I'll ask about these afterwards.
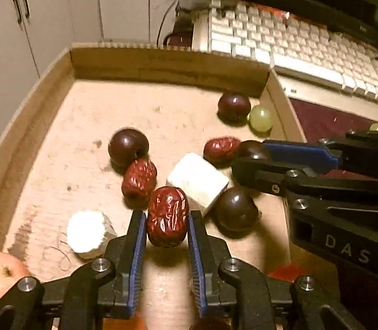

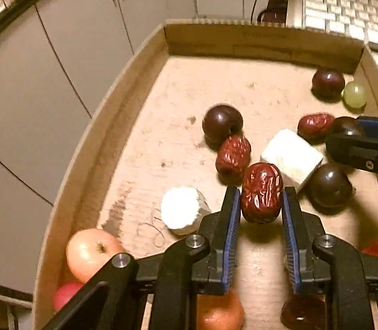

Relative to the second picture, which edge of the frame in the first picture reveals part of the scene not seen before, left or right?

Right.

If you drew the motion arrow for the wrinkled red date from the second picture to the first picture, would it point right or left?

Left.

